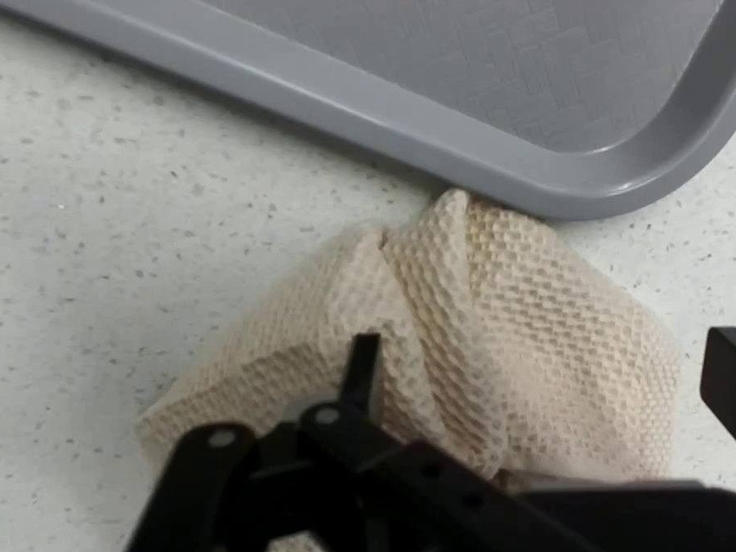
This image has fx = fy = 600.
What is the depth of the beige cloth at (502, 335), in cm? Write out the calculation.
Actual size ≈ 16.4 cm
Endpoints: (240, 323), (672, 343)
Size in the image = √((672 - 240)² + (343 - 323)²) = 432 px
Distance = focal length · actual size / size in the image = 600 · 16.4 / 432 = 22.8 cm
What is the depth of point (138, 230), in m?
0.211
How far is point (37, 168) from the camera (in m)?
0.199
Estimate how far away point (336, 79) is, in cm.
18.9
